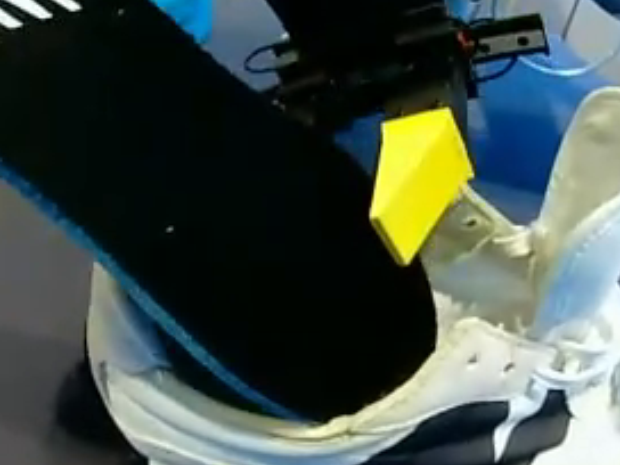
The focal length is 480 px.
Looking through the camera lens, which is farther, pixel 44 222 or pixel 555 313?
pixel 44 222

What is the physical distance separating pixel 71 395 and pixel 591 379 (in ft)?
0.791

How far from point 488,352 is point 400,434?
0.117ft

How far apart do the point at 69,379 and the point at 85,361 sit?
14 mm

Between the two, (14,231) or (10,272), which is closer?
(10,272)

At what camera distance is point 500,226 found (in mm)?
165

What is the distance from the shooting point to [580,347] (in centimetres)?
13.7

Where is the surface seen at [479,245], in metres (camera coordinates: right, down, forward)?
(0.061, 0.003, 0.168)

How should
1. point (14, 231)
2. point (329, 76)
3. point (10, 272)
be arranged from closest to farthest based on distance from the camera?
point (329, 76)
point (10, 272)
point (14, 231)

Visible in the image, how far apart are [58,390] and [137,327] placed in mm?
137

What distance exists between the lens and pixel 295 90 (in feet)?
0.653

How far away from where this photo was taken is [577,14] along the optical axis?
1778 millimetres

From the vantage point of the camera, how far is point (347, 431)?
0.127 metres

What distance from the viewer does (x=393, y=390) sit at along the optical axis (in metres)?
0.132

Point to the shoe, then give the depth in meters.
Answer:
[443,422], 0.136 meters

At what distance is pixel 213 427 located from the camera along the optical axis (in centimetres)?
13.1

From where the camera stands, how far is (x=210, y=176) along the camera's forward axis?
98 mm

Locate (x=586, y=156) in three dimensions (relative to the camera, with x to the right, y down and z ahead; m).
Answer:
(0.093, -0.032, 0.147)
